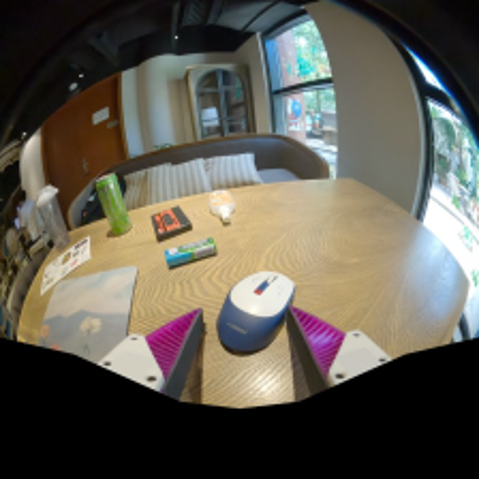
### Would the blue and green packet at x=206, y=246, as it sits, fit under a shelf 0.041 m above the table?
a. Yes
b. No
a. Yes

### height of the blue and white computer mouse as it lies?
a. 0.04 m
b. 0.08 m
a. 0.04 m

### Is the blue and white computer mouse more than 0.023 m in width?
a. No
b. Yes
b. Yes

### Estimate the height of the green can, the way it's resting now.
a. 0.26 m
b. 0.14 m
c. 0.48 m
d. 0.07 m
b. 0.14 m

